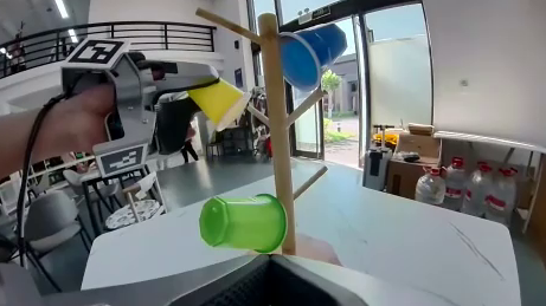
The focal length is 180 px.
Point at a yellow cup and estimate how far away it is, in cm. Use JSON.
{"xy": [219, 101], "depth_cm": 22.6}
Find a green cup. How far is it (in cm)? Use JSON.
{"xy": [242, 222], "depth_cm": 16.6}
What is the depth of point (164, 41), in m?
3.55
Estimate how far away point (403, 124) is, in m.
2.23
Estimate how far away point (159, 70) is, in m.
0.18
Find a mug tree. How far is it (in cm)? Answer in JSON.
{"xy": [275, 131], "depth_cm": 19.5}
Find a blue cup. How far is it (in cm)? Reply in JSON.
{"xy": [310, 53], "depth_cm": 16.4}
